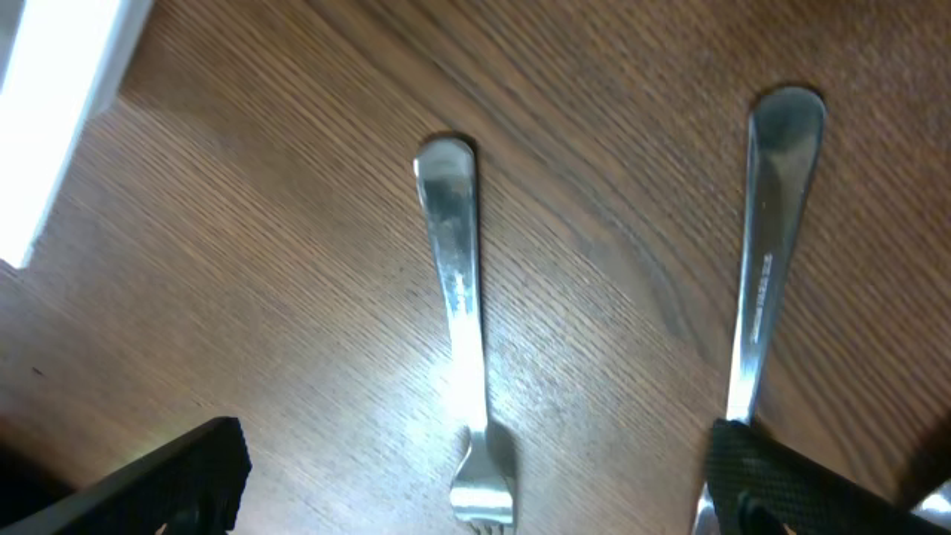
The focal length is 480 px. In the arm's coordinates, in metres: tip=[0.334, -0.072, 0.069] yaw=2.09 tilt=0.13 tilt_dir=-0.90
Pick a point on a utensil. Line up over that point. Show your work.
Utensil: at (788, 118)
Going straight down, the gripper lands at: (502, 267)
Offset right in the picture: about 0.078 m
Offset up in the picture: about 0.052 m
Picture right, in the arm's axes = (cos(yaw), sin(yaw)) = (cos(2.09), sin(2.09)) = (-0.496, 0.868)
Picture up, in the arm's axes = (-sin(yaw), cos(yaw)) = (-0.868, -0.496)
Move = offset right * picture right + offset up * picture up = 0.078 * (-0.496, 0.868) + 0.052 * (-0.868, -0.496) = (-0.084, 0.042) m
Goal = tip + move = (0.334, -0.072) + (-0.084, 0.042) = (0.250, -0.030) m
Distance to move = sqrt((-0.084)^2 + 0.042^2) = 0.094 m
Already lined up (within 0.02 m)? 0.094 >= 0.02, so no
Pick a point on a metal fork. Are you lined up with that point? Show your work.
Metal fork: at (443, 164)
Going straight down, the gripper lands at: (502, 267)
Offset right in the picture: about -0.019 m
Offset up in the picture: about 0.035 m
Picture right, in the arm's axes = (cos(yaw), sin(yaw)) = (cos(2.09), sin(2.09)) = (-0.496, 0.868)
Picture up, in the arm's axes = (-sin(yaw), cos(yaw)) = (-0.868, -0.496)
Move = offset right * picture right + offset up * picture up = -0.019 * (-0.496, 0.868) + 0.035 * (-0.868, -0.496) = (-0.021, -0.034) m
Goal = tip + move = (0.334, -0.072) + (-0.021, -0.034) = (0.313, -0.106) m
Distance to move = sqrt((-0.021)^2 + (-0.034)^2) = 0.040 m
Lined up (within 0.02 m)? 0.040 >= 0.02, so no
